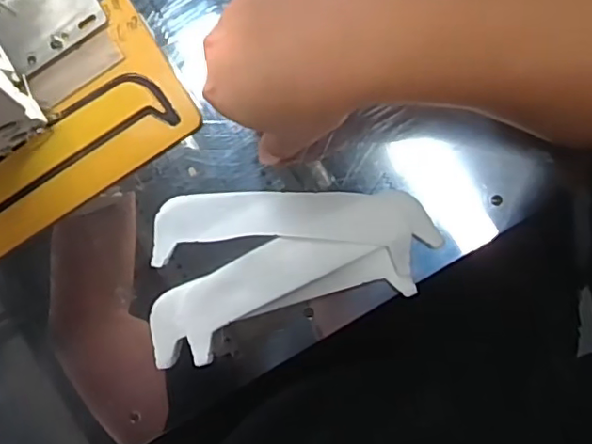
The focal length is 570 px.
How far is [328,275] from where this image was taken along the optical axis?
1.336 ft

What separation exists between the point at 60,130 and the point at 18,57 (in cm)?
5.9

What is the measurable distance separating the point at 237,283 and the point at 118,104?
0.526 ft

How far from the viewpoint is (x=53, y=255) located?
2.091ft

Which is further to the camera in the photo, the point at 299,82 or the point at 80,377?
the point at 80,377

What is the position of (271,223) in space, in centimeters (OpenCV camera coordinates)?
(-1.8, 0.1, 41.4)

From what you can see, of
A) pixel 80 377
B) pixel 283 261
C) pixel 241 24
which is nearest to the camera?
pixel 241 24

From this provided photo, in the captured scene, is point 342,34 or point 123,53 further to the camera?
point 123,53

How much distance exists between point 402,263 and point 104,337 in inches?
13.84

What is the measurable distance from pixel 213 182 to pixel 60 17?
16.6 cm

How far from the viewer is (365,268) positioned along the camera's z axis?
41.0 cm

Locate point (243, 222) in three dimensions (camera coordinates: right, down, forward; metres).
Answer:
(-0.039, 0.000, 0.420)

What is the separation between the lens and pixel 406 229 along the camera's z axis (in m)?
0.40

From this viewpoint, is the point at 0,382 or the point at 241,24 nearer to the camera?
the point at 241,24

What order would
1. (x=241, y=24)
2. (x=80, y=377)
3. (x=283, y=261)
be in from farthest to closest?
(x=80, y=377)
(x=283, y=261)
(x=241, y=24)

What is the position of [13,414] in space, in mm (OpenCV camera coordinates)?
(-229, 156, 462)

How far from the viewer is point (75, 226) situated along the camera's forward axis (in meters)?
0.62

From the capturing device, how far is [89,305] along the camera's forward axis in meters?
0.61

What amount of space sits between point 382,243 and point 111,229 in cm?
34.0

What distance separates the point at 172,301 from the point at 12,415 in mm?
173

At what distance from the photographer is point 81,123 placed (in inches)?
16.80

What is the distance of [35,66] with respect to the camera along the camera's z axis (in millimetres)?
420

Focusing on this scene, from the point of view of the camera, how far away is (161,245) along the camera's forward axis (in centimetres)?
43.1
